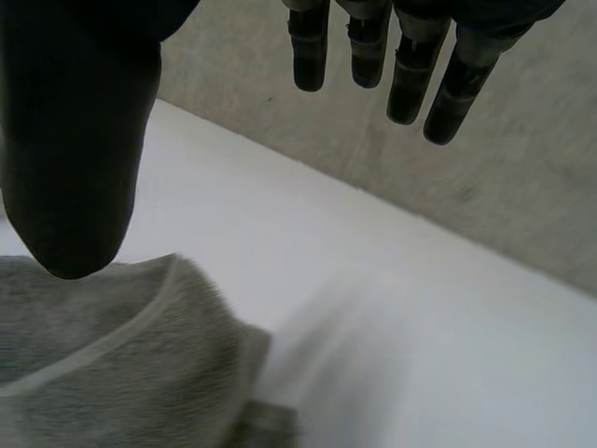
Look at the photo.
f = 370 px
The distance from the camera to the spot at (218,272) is 380 millimetres.
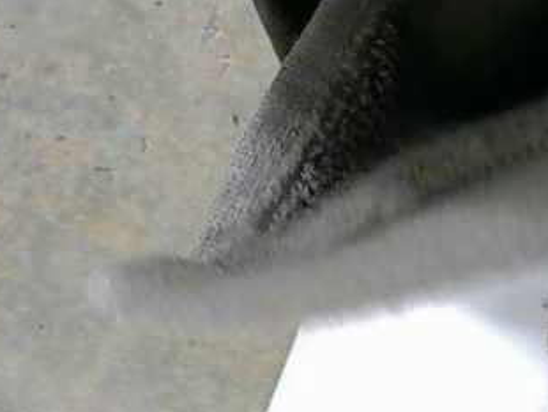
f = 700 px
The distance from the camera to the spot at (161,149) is 491 millimetres.
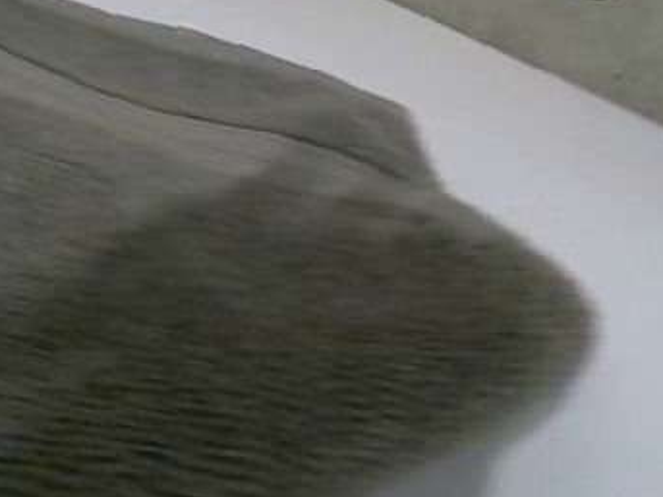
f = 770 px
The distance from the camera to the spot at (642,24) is 521 millimetres.
